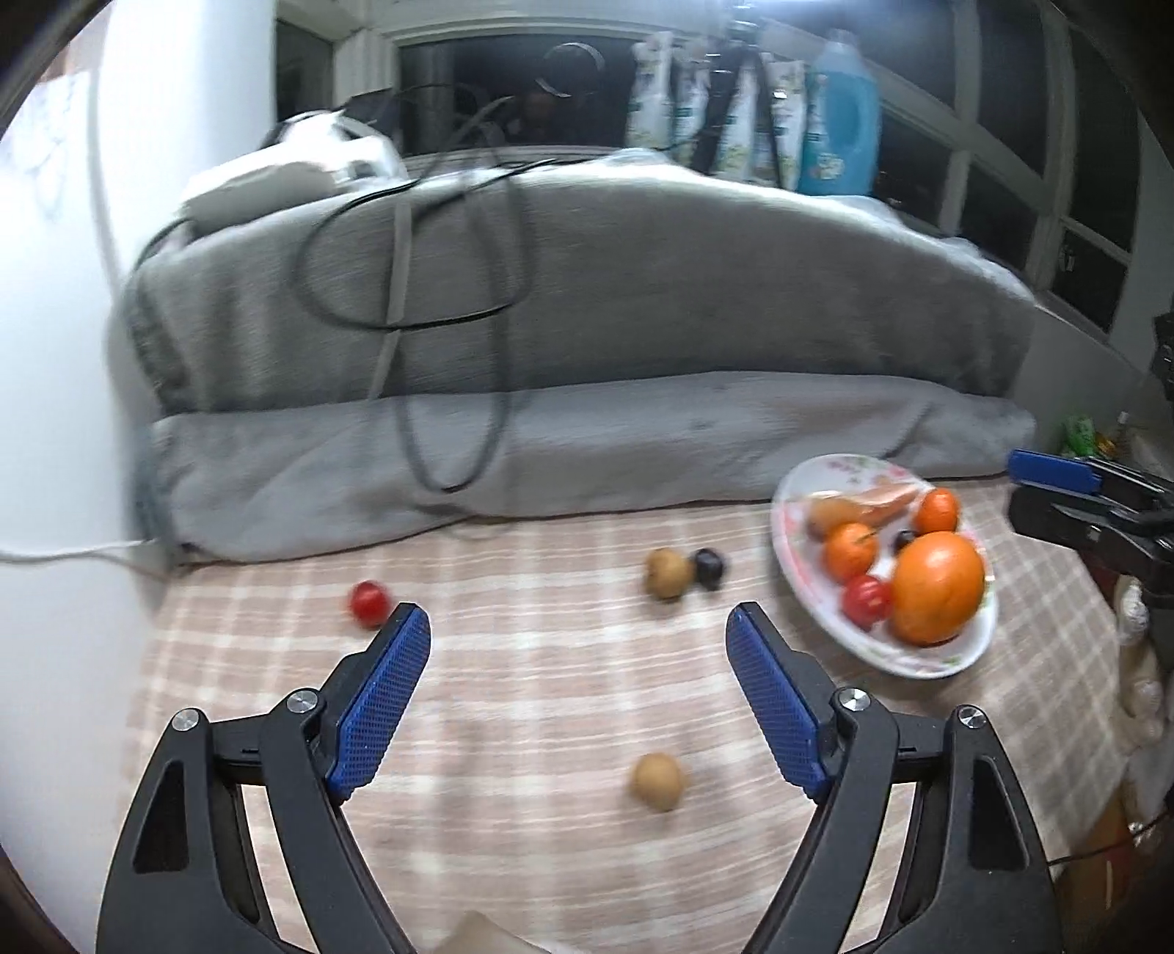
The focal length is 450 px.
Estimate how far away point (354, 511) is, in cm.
25.6
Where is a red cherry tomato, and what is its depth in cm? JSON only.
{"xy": [866, 604], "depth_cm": 20.5}
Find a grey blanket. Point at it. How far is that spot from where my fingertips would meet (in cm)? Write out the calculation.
Where the fingertips would meet: pixel (577, 605), depth ~ 13.1 cm
Grey blanket: pixel (299, 481), depth ~ 25.1 cm
Ahead = object depth - fingertip depth = 25.1 - 13.1 = 12.0 cm
Right of the fingertips ~ -17.9 cm
Down from the fingertips ~ -3.9 cm
Straight-line distance = sqrt(ahead**2 + right**2 + down**2) = sqrt(12.0**2 + (-17.9)**2 + (-3.9)**2) = 21.9 cm
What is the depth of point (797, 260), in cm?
24.2
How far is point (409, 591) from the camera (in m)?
0.246
